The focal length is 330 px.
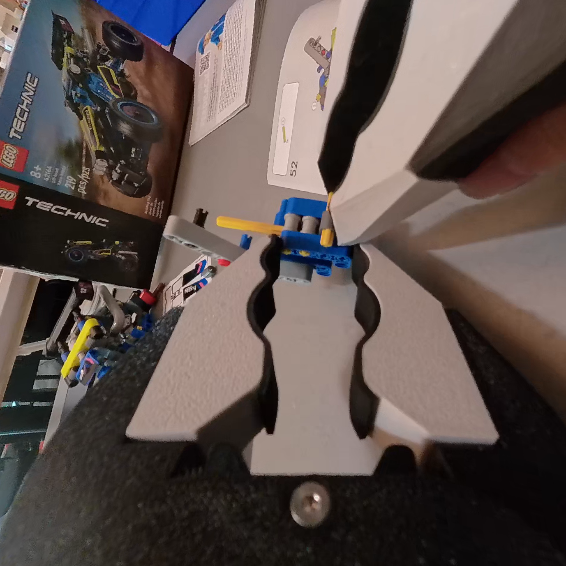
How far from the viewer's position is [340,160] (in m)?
0.118

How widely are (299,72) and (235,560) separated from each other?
22.6cm

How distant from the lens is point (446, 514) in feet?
0.155

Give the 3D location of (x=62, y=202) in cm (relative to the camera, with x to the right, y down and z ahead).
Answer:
(-18.3, -6.9, 30.0)

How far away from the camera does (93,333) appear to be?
26.1 centimetres

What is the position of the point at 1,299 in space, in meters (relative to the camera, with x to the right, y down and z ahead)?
(-0.261, 0.014, 0.342)

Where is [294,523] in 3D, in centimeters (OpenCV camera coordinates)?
(0.2, 3.5, 4.9)

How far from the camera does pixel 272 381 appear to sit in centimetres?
7.9

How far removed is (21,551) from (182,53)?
1.743 feet

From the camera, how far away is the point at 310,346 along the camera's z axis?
17.3cm

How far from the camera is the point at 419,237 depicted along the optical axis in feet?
0.447

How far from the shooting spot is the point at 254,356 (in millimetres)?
81

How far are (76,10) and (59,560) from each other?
41.6cm

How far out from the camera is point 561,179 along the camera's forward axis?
0.101 m

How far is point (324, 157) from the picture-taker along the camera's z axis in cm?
11.7
